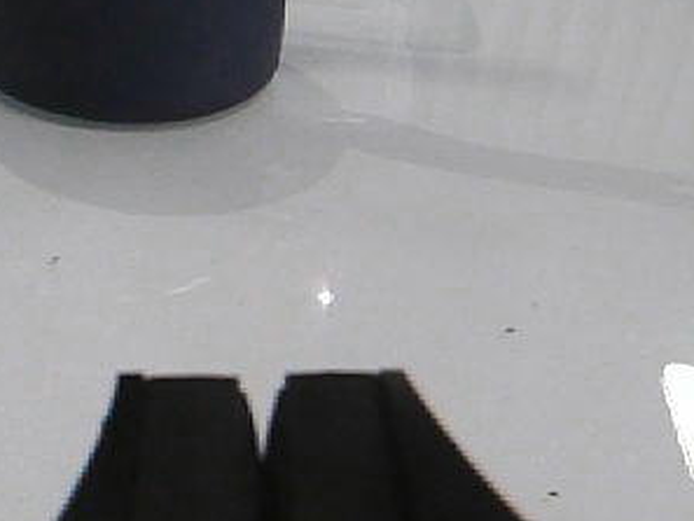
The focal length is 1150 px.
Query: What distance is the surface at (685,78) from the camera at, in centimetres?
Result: 67.1 centimetres
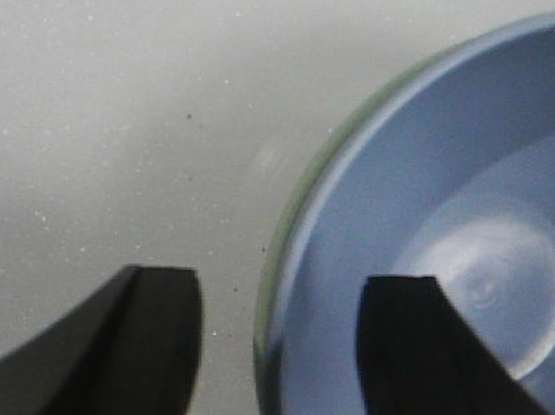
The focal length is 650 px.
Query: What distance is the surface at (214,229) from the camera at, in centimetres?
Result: 19.2 centimetres
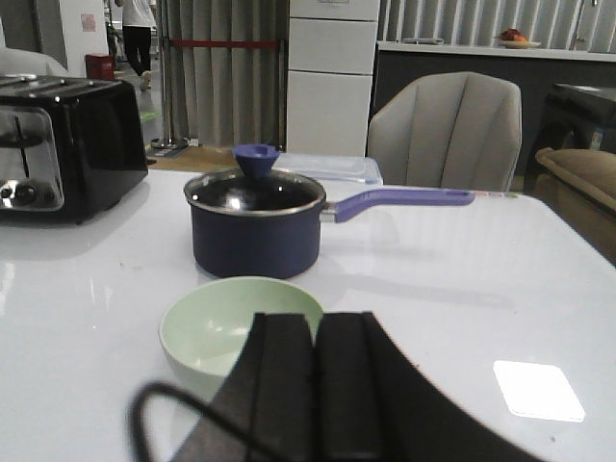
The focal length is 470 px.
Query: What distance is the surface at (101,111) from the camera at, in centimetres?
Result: 69.4 centimetres
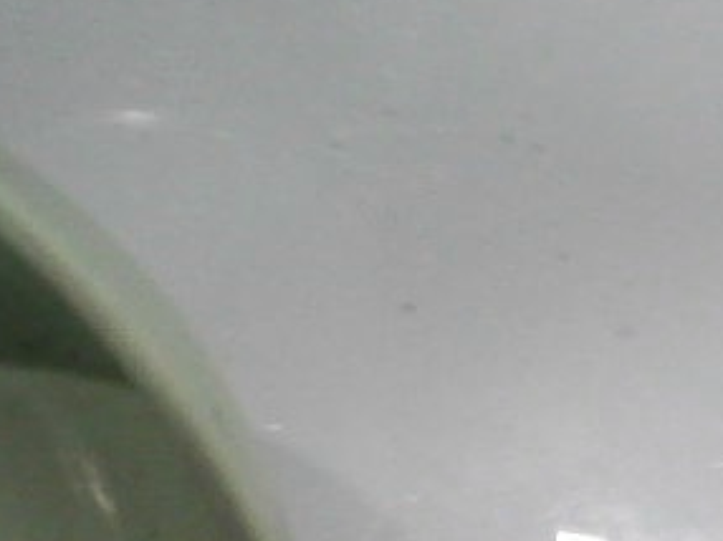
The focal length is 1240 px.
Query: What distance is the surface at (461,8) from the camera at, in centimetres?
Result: 19.9 centimetres
